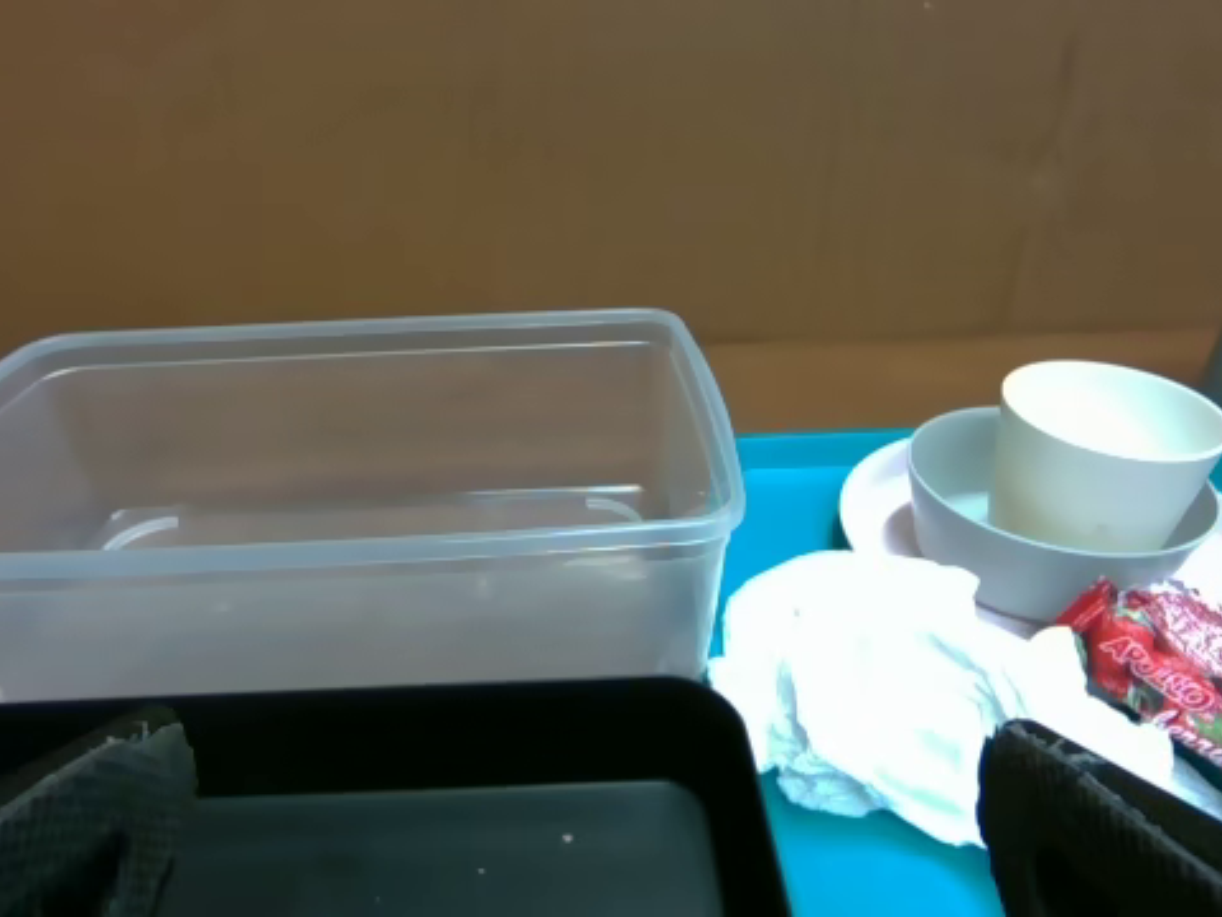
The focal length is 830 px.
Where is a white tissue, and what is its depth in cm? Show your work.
Location: (874, 683)
Endpoints: (948, 840), (1002, 633)
Size in the image = √((1002 − 948)² + (840 − 633)²) = 214 px
Real size ≈ 6.6 cm
Distance = focal length × real size ÷ size in the image = 830 × 6.6 ÷ 214 = 25.6 cm
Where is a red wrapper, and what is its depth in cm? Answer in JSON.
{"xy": [1174, 661], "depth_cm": 27.1}
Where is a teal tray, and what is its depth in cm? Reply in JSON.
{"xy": [861, 864], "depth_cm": 25.6}
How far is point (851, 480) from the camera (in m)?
0.407
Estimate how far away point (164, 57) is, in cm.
52.9
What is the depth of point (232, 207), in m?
0.578
